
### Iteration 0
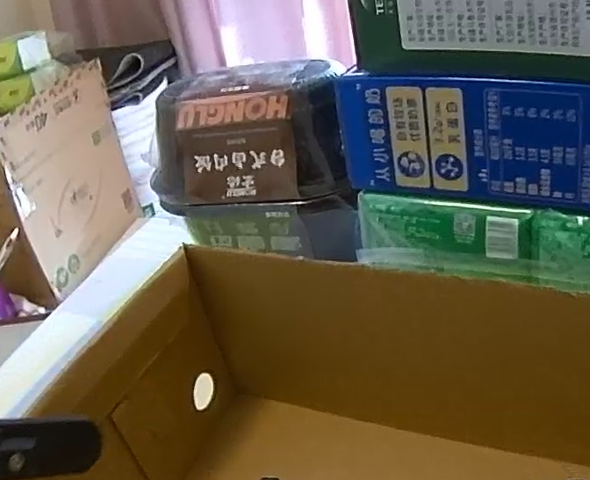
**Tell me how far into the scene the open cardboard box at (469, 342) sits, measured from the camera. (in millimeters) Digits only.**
332

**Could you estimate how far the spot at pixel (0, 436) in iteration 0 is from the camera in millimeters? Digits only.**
173


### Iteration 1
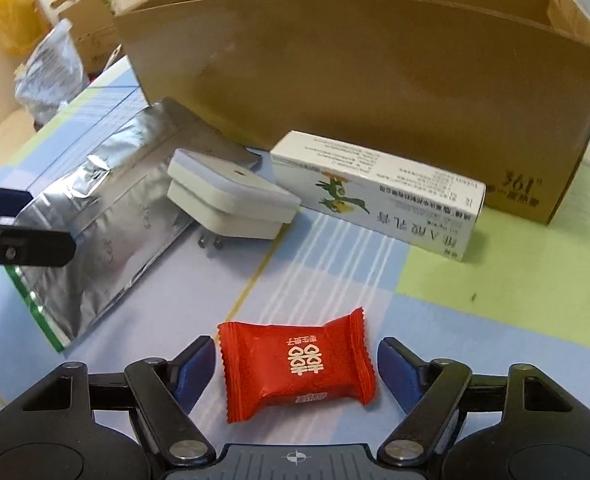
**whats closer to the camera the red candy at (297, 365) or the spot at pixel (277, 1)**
red candy at (297, 365)

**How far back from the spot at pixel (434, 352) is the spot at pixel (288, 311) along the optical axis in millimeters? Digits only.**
25

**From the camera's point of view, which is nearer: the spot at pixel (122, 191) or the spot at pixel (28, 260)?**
spot at pixel (28, 260)


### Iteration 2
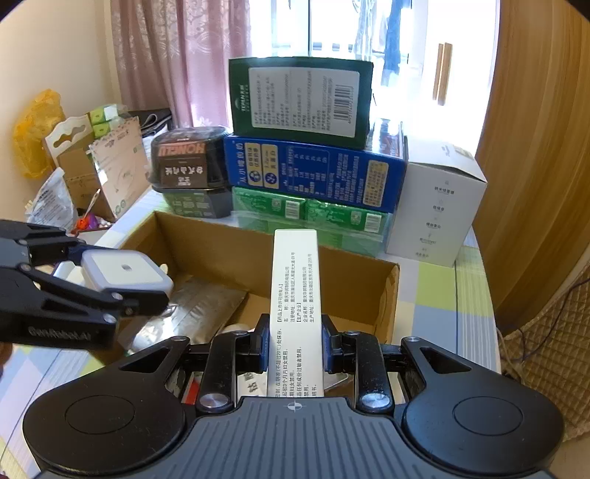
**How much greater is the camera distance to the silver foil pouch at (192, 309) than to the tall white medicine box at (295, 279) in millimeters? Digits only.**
194

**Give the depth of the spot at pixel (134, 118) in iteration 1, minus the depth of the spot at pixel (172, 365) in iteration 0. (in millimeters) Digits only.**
-182

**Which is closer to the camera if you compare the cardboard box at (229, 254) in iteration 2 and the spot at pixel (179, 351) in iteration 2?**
spot at pixel (179, 351) in iteration 2

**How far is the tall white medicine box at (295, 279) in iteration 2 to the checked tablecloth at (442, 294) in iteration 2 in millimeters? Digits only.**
365

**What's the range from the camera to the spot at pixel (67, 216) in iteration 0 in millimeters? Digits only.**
1316

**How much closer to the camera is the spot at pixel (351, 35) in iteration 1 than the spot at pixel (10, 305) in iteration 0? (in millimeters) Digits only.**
994

